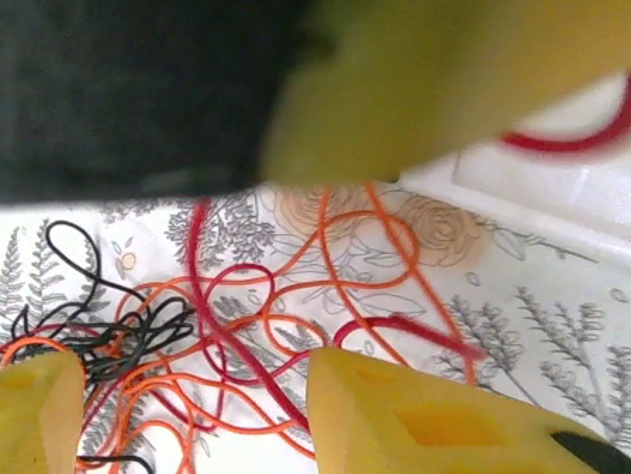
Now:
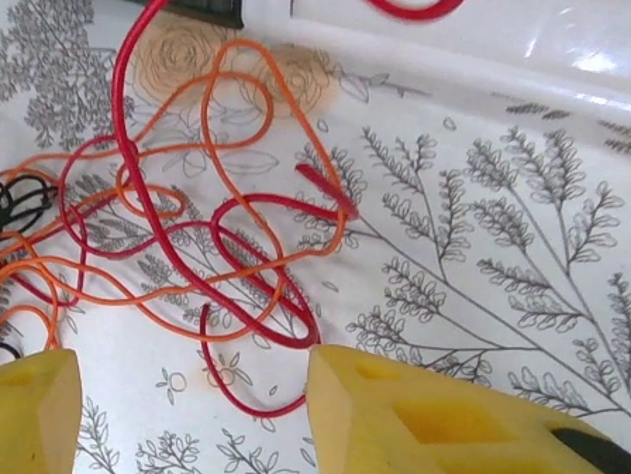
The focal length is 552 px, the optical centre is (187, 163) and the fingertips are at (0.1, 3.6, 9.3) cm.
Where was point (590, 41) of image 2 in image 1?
out of view
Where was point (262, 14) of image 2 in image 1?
[422, 176]
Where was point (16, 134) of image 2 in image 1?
[156, 247]
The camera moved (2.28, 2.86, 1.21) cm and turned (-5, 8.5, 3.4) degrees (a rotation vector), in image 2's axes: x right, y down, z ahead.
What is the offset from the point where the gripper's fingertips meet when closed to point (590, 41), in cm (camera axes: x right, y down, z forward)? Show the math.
Match in image 1: out of view, so can't triangulate
Depth ≈ 11.9 cm
Right of the camera = (x − centre x) × depth ÷ focal length = (590 − 187) × 11.9 ÷ 552 = 8.7 cm
Down from the camera = (y − centre y) × depth ÷ focal length = (41 − 163) × 11.9 ÷ 552 = -2.6 cm
Offset = (right, down, depth) − fingertips = (8.7, -2.6, 11.9) − (0.1, 3.6, 9.3) = (8.6, -6.2, 2.6) cm
Between the fingers? no
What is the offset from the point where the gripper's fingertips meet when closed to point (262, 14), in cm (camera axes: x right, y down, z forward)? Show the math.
Match in image 1: (422, 176)
Lens distortion: small
Corrected for the turn = (422, 176) rotated by (5, -8.5, -3.4) degrees = (330, 117)
Disparity in y = 117 − 14 = 103 px
Pixels from centre = 117 − 163 = -46 px
Depth = (focal length × move down − pixels from centre × move ahead) ÷ disparity = (552 × 2.86 − (-46) × 1.21) ÷ 103 = (1578.72 − (-55.66)) ÷ 103 = 1634.38 ÷ 103 = 15.9 cm
Right of the camera = (x − centre x) × depth ÷ focal length = (262 − 187) × 15.9 ÷ 552 = 2.2 cm
Down from the camera = (y − centre y) × depth ÷ focal length = (14 − 163) × 15.9 ÷ 552 = -4.3 cm
Offset = (right, down, depth) − fingertips = (2.2, -4.3, 15.9) − (0.1, 3.6, 9.3) = (2.1, -7.9, 6.6) cm
Between the fingers? no
